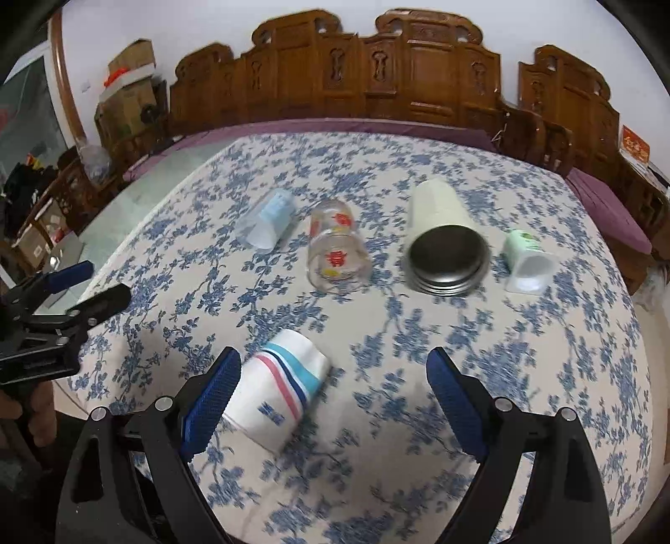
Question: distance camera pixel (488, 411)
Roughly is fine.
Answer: 0.07 m

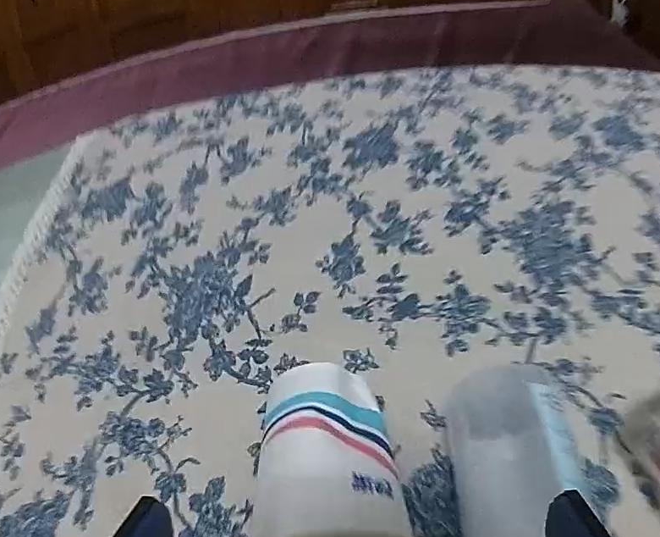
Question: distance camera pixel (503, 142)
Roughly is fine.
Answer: 0.42 m

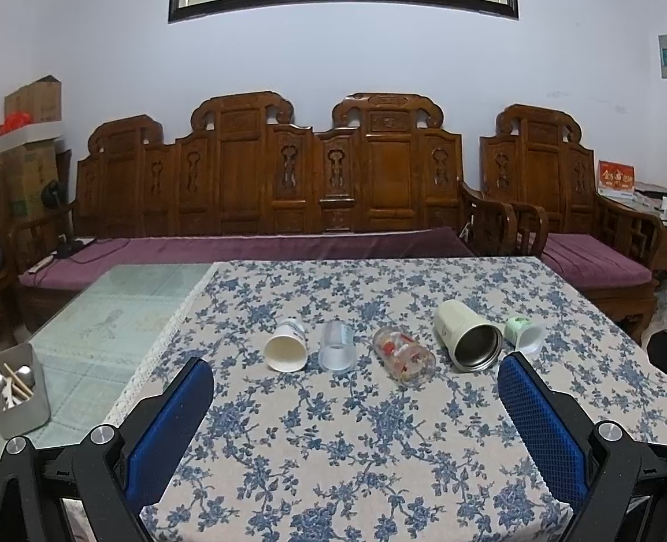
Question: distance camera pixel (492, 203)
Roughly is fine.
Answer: 1.16 m

